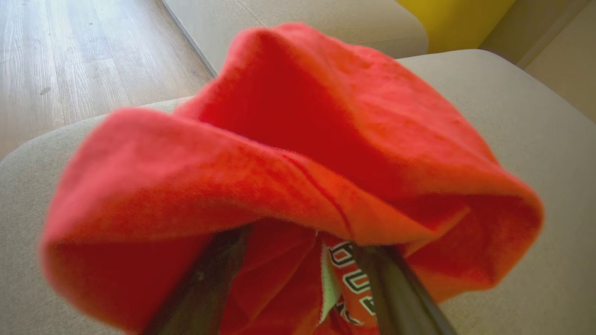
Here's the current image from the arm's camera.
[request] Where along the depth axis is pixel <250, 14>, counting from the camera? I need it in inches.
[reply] Somewhere near 19.3 inches.
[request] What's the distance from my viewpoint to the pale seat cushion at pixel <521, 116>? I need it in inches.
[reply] That's 16.5 inches.
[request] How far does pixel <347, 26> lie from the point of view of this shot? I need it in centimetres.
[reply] 51.3 centimetres, roughly.
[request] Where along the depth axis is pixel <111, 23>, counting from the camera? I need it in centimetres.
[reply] Maybe 92.0 centimetres.
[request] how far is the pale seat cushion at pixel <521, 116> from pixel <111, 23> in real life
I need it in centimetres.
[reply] About 138.9 centimetres apart.
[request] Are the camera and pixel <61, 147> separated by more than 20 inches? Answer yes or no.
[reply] No
